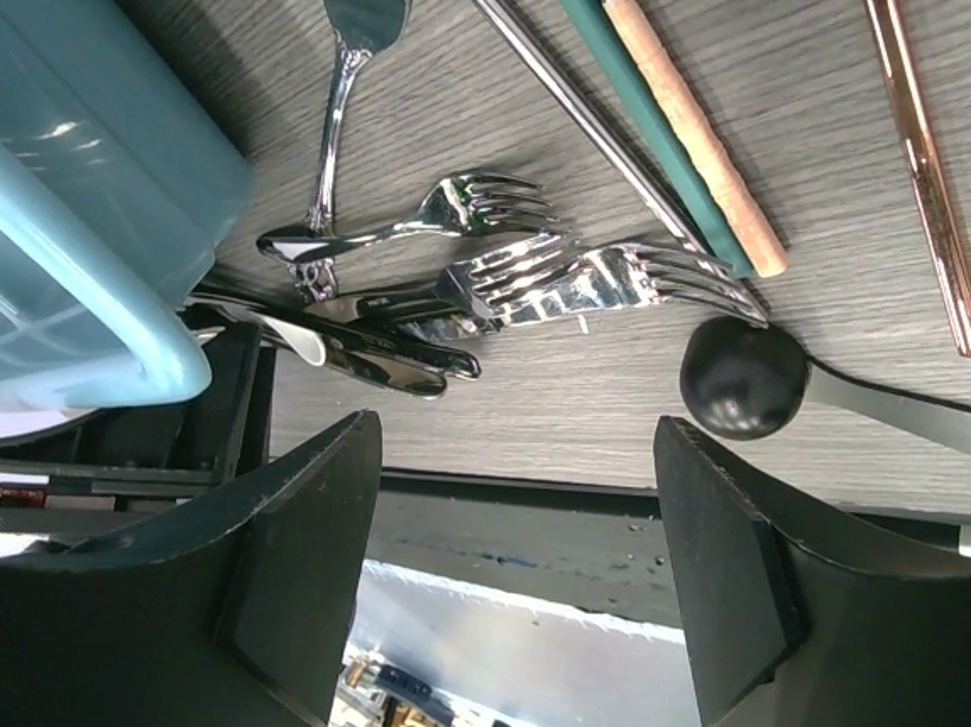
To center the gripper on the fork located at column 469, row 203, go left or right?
left
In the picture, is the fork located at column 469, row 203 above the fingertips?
yes
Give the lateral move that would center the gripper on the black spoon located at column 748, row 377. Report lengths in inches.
right 2.6 in
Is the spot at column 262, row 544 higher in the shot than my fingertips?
no
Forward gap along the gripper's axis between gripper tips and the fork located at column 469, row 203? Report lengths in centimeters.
8.7 cm
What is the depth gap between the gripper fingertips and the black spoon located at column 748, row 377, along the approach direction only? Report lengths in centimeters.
3.2 cm
